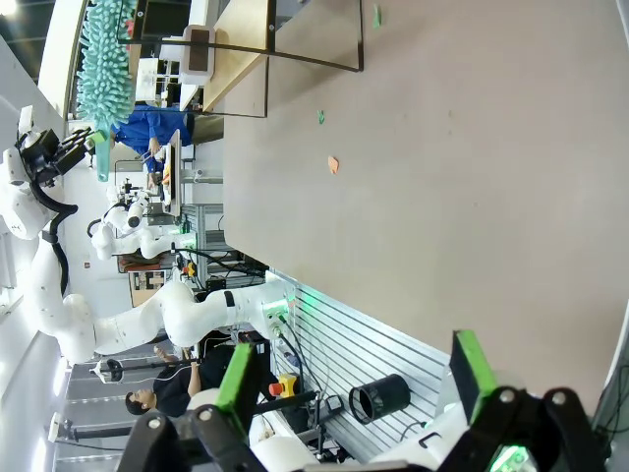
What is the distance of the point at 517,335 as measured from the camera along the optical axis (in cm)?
32.1

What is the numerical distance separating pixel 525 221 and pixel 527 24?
205 mm

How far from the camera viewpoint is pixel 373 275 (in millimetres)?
534

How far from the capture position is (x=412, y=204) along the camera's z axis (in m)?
0.45

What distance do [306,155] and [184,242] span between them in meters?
2.04

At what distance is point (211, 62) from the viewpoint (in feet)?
2.11

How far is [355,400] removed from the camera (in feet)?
2.24

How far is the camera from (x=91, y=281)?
5.45m

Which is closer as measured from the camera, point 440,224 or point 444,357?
point 440,224

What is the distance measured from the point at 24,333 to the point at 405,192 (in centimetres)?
448.6

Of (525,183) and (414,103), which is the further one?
(414,103)

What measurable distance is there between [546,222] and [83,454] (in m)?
4.36

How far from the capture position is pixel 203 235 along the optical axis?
2.40 m

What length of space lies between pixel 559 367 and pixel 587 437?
0.28 metres

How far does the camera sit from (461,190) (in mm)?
377

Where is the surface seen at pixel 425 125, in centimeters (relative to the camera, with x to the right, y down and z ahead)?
(14.5, -15.1, 41.4)

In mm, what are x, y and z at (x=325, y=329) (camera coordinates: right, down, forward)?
(45, 219, 922)

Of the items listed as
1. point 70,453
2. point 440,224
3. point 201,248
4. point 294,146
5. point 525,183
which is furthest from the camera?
point 70,453

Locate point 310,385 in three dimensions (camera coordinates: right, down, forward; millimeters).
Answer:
(4, 416, 1016)

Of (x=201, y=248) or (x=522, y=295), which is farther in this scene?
(x=201, y=248)

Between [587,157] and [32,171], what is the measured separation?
30.65 inches

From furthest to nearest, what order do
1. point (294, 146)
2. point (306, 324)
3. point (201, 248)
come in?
1. point (201, 248)
2. point (306, 324)
3. point (294, 146)

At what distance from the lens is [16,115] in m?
2.62
